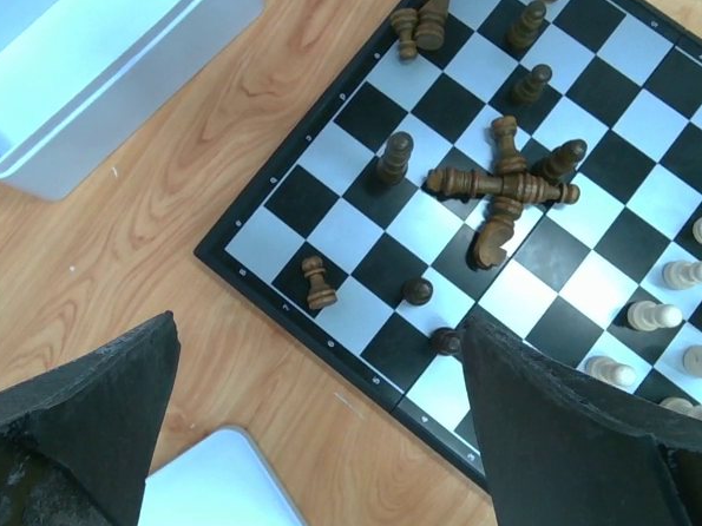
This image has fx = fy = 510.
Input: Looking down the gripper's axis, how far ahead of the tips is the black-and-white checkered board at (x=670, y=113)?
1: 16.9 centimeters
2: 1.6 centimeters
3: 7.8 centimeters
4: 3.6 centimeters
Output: 1
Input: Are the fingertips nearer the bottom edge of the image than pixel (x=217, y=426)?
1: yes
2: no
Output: 2
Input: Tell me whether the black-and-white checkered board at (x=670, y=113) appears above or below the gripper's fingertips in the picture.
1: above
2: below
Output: 1
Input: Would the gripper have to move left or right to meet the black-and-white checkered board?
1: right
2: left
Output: 1
